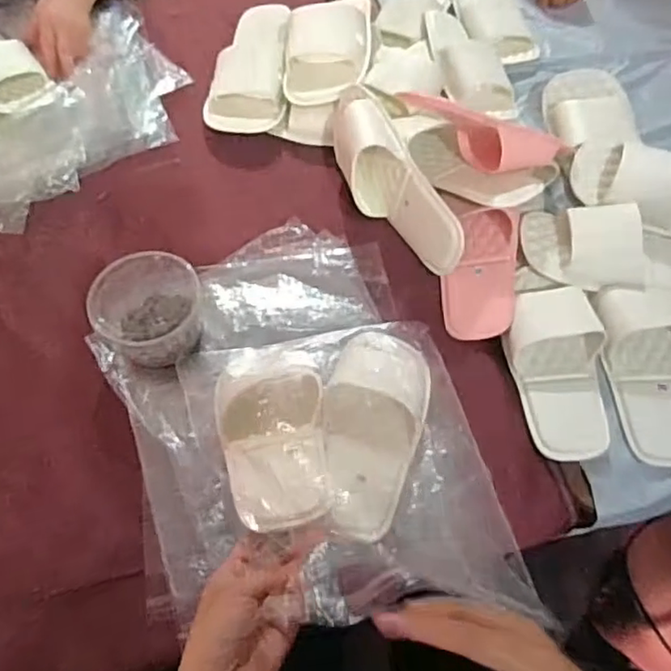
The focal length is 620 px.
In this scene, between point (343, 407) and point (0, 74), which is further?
point (0, 74)

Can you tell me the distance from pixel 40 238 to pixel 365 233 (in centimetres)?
39.9

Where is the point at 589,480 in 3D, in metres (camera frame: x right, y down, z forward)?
(0.261, 0.149, 0.632)

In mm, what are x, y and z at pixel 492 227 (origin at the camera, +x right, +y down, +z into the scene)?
(184, -126, 728)

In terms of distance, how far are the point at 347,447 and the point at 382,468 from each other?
0.123 feet

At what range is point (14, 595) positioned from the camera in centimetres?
57.9

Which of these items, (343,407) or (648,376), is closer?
(343,407)

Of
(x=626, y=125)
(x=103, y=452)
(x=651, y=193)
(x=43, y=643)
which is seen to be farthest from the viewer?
(x=626, y=125)

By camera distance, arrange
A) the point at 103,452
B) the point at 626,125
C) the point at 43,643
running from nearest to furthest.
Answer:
the point at 43,643 < the point at 103,452 < the point at 626,125

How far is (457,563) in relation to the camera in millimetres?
517

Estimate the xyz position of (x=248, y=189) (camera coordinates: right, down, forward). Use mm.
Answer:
(-111, -185, 792)

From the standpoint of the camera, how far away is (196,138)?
831 mm

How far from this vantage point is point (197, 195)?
0.790m

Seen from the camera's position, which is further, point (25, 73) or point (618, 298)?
point (25, 73)

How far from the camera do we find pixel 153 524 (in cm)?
59.0

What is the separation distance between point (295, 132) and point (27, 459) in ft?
1.712

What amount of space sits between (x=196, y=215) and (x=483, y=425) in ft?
1.425

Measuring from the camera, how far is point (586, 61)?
0.892 meters

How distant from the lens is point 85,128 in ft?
2.652

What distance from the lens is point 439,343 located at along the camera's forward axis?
0.699 meters

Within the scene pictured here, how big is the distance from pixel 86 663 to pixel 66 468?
0.190 m

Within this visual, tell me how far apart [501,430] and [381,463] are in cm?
15.1

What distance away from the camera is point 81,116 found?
821 mm
